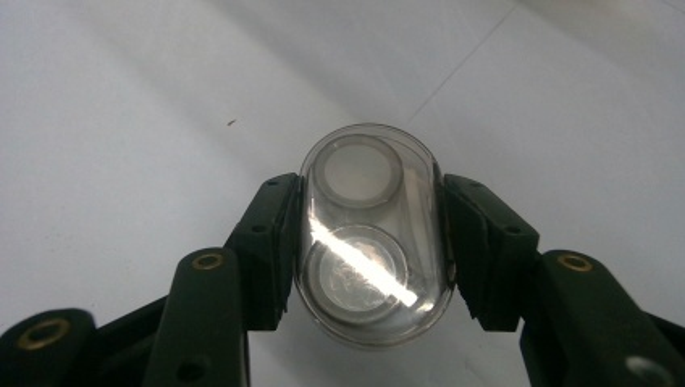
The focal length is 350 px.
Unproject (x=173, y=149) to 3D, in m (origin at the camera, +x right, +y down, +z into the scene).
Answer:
(-0.068, -0.018, 0.143)

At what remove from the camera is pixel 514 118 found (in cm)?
15.0

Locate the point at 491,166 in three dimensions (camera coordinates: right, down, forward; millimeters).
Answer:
(61, -11, 143)

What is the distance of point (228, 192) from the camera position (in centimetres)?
13.7

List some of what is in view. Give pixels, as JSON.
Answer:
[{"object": "clear oval plastic case", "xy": [370, 234]}]

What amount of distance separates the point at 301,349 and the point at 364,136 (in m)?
0.077

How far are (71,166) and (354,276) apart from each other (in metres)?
0.131

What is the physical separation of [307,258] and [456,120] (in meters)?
0.102

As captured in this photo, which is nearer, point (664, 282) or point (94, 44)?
point (664, 282)

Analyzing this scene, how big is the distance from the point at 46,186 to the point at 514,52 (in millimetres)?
206

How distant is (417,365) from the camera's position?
0.119m

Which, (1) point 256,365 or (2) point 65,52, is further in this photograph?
(2) point 65,52

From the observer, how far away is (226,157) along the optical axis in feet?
0.466

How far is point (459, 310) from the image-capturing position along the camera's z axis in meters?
0.125

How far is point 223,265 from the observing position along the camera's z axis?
67mm

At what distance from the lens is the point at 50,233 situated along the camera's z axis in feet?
0.428

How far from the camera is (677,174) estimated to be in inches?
5.62

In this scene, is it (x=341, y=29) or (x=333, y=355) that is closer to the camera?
(x=333, y=355)
